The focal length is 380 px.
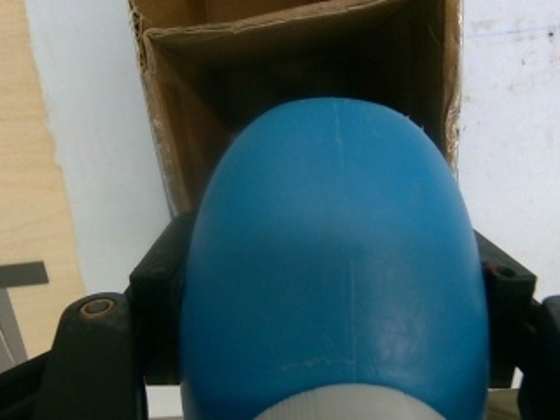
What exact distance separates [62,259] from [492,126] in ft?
1.233

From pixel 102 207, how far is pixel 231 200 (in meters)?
0.275

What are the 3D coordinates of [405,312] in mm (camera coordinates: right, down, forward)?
(21, 17, 64)

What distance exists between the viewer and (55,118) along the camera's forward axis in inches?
11.70

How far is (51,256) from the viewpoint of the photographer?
335 millimetres

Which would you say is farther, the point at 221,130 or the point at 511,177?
the point at 511,177

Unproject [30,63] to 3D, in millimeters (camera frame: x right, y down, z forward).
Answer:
(-194, -114, 292)

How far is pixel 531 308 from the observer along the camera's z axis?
7.5 centimetres

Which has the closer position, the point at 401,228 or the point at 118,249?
the point at 401,228

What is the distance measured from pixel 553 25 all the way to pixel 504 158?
0.320 ft

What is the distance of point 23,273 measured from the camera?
13.37 inches

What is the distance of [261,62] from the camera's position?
0.244m

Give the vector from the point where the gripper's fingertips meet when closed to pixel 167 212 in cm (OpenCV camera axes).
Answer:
(-10.2, -0.5, 20.0)

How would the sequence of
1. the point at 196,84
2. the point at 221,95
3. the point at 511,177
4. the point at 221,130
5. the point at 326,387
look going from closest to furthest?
the point at 326,387
the point at 196,84
the point at 221,130
the point at 221,95
the point at 511,177

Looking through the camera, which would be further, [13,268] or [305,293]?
[13,268]

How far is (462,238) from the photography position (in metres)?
0.075

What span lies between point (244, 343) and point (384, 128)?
5.3 cm

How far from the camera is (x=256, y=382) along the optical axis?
0.200 feet

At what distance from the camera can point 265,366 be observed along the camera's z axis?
0.061m

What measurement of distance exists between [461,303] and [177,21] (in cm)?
16.7

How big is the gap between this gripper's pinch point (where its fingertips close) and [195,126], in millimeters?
86

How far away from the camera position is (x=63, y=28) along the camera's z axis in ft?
0.921

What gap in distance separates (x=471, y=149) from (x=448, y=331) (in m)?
0.265

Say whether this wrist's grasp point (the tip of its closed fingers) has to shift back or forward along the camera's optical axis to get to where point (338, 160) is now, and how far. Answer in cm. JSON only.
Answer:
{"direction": "back", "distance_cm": 3.8}

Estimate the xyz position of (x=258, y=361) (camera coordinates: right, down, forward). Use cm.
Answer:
(-0.4, 2.5, 6.2)

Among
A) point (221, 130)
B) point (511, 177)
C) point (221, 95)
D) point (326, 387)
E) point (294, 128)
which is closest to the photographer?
point (326, 387)

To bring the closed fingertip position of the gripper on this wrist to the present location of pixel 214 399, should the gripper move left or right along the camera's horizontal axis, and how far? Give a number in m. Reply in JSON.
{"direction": "left", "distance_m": 0.020}
